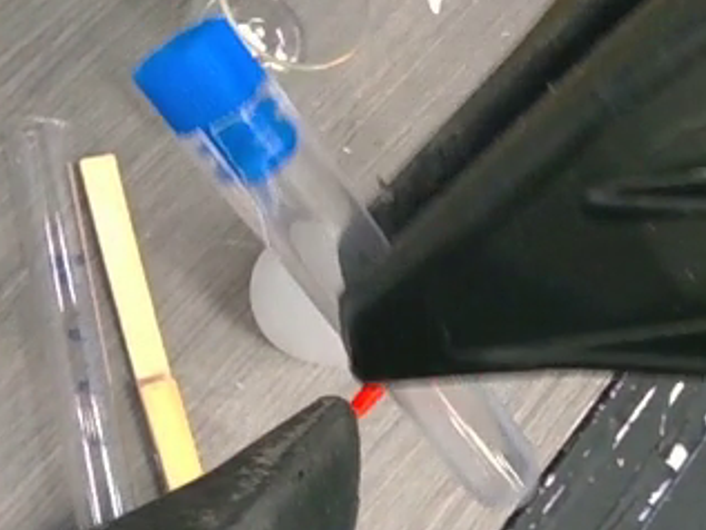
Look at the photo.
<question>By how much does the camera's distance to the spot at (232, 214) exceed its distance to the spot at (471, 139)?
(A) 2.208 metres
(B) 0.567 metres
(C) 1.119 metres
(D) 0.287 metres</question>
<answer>(D)</answer>
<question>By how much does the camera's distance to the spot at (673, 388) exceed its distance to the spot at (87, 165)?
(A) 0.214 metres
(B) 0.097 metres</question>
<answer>(B)</answer>
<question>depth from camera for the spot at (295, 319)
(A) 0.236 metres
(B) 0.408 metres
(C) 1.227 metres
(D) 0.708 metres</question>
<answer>(B)</answer>
